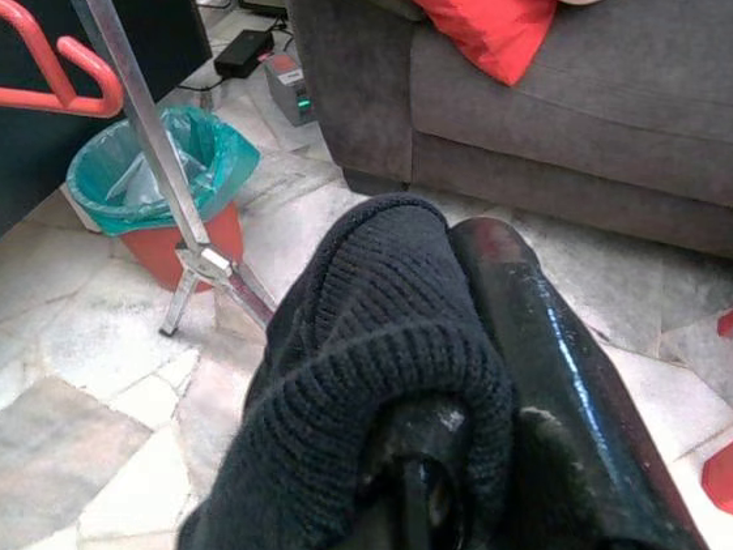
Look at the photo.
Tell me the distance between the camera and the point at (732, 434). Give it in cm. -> 79.3 cm
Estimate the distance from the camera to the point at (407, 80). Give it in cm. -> 84.8 cm
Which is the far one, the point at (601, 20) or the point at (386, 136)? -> the point at (386, 136)
